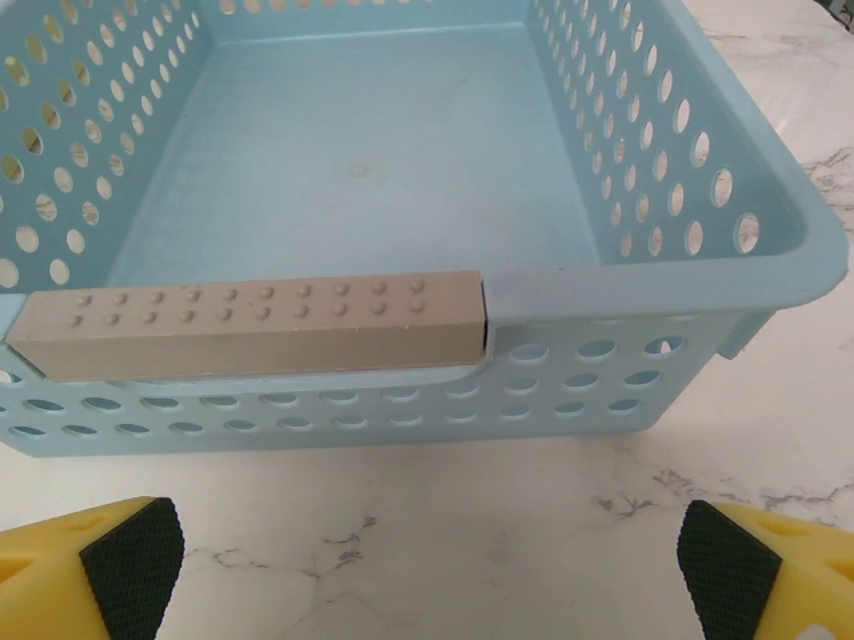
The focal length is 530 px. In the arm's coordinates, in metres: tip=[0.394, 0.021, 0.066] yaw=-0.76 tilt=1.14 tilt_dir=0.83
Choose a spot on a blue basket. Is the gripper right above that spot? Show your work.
Blue basket: at (400, 200)
Going straight down, the gripper lands at: (439, 594)
Offset right in the picture ≈ -0.015 m
Offset up in the picture ≈ 0.149 m
Picture right, in the arm's axes = (cos(yaw), sin(yaw)) = (cos(-0.76), sin(-0.76)) = (0.725, -0.689)
Picture up, in the arm's axes = (-sin(yaw), cos(yaw)) = (0.689, 0.725)
Move = offset right * picture right + offset up * picture up = -0.015 * (0.725, -0.689) + 0.149 * (0.689, 0.725) = (0.092, 0.118) m
Goal = tip + move = (0.394, 0.021) + (0.092, 0.118) = (0.486, 0.139) m
Length of the move = sqrt(0.092^2 + 0.118^2) = 0.150 m
Lined up (within 0.02 m)? 0.150 >= 0.02, so no
